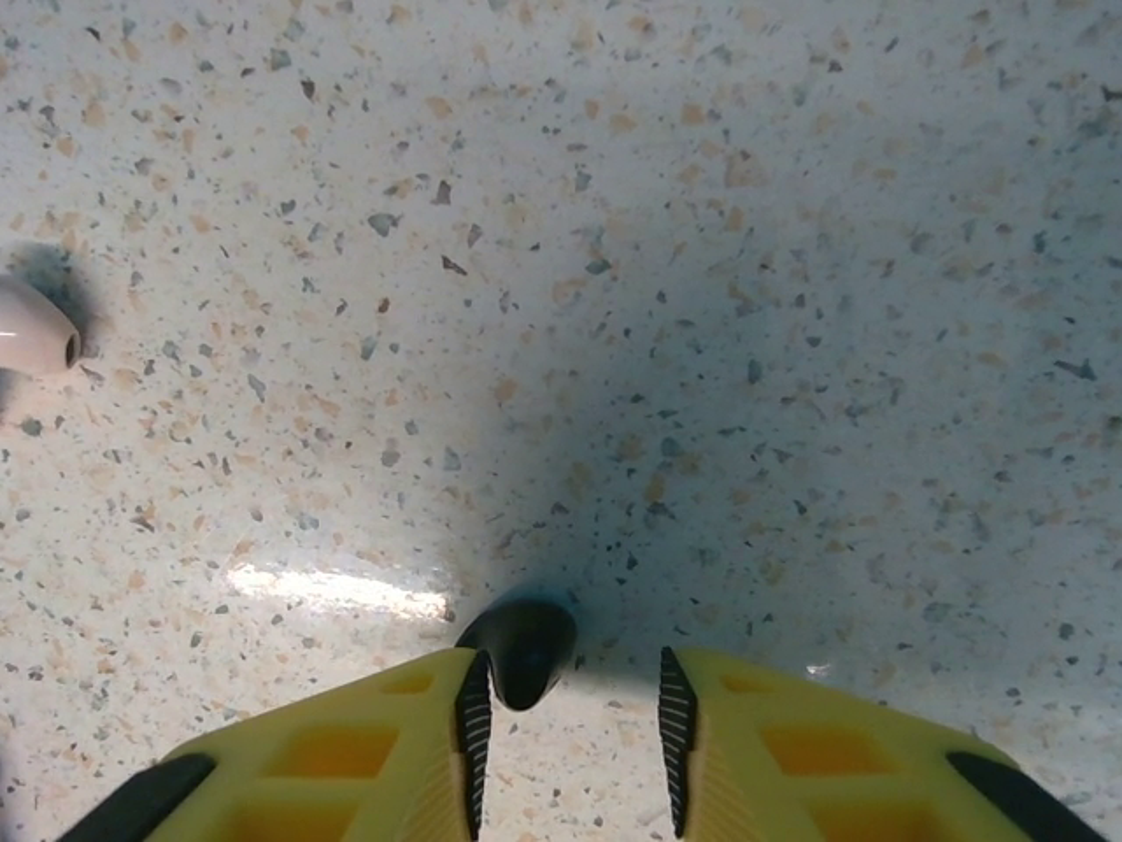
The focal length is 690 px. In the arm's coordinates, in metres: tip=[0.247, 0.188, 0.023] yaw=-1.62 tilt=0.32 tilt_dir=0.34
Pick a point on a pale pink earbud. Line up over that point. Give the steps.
Pale pink earbud: pixel (32, 327)
Where the gripper would land: (581, 650)
Error right in the image ≈ -0.080 m
Error up in the image ≈ 0.049 m
Image right, in the arm's axes = (cos(yaw), sin(yaw)) = (cos(-1.62), sin(-1.62)) = (-0.049, -0.999)
Image up, in the arm's axes = (-sin(yaw), cos(yaw)) = (0.999, -0.049)
Move = error right × image right + error up × image up = -0.080 × (-0.049, -0.999) + 0.049 × (0.999, -0.049) = (0.053, 0.078) m
New position = tip + move = (0.247, 0.188) + (0.053, 0.078) = (0.300, 0.266) m
Distance to move = √(0.053² + 0.078²) = 0.094 m
Lined up already (within 0.02 m)? 0.094 ≥ 0.02, so no
